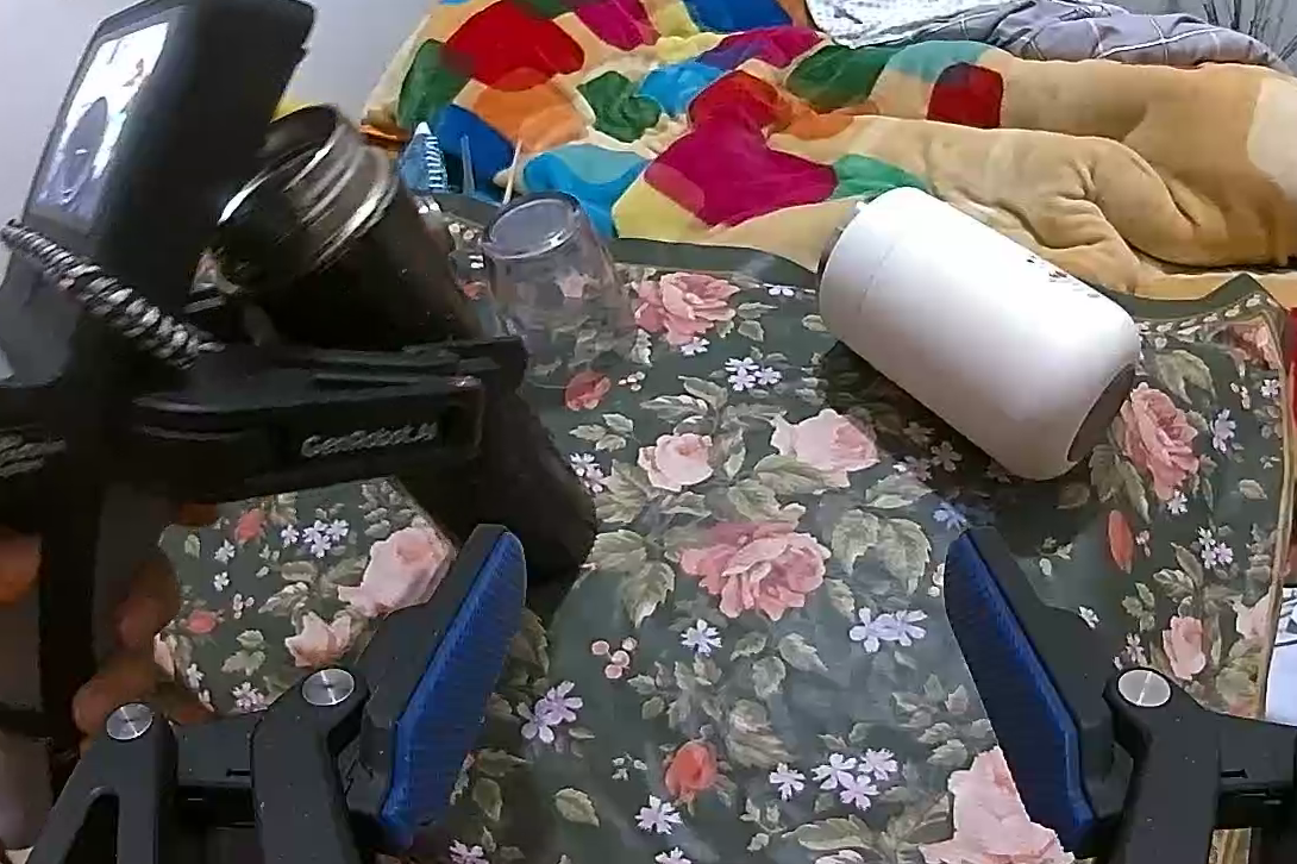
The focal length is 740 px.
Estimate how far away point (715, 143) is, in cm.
67.0
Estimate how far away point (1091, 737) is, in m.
0.066
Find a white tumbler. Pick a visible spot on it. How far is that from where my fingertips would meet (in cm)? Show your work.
Where the fingertips would meet: at (733, 560), depth ≈ 12.9 cm
White tumbler: at (997, 339), depth ≈ 27.0 cm
Ahead = object depth − fingertip depth = 27.0 − 12.9 = 14.1 cm
Right of the fingertips ≈ 10.3 cm
Down from the fingertips ≈ -4.3 cm
Straight-line distance = √(ahead² + right² + down²) = √(14.1² + 10.3² + (-4.3)²) = 18.0 cm
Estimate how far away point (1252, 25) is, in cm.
151.0
